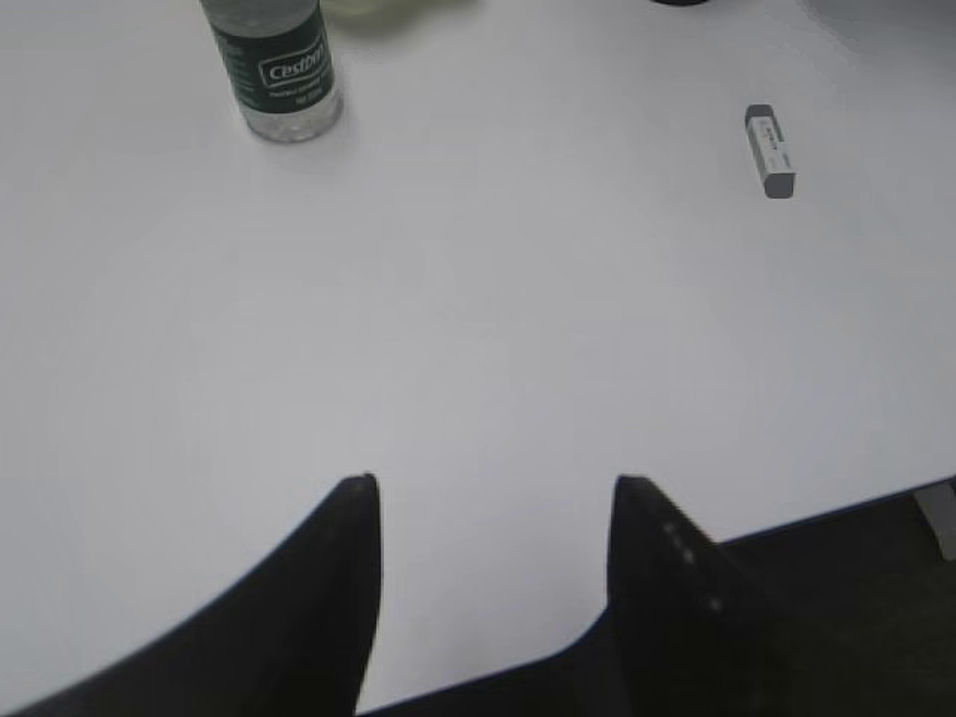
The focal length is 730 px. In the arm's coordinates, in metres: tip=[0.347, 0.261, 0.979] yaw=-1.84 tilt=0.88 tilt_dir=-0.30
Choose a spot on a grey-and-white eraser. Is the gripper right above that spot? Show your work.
Grey-and-white eraser: pixel (768, 145)
Going straight down, the gripper lands at: (464, 660)
Offset right in the picture ~ 0.174 m
Offset up in the picture ~ 0.280 m
Picture right, in the arm's axes = (cos(yaw), sin(yaw)) = (cos(-1.84), sin(-1.84)) = (-0.266, -0.964)
Picture up, in the arm's axes = (-sin(yaw), cos(yaw)) = (0.964, -0.266)
Move = offset right * picture right + offset up * picture up = 0.174 * (-0.266, -0.964) + 0.280 * (0.964, -0.266) = (0.224, -0.242) m
Target = tip + move = (0.347, 0.261) + (0.224, -0.242) = (0.571, 0.019) m
Distance to move = sqrt(0.224**2 + (-0.242)**2) = 0.330 m
Lined up (within 0.02 m)? 0.330 >= 0.02, so no
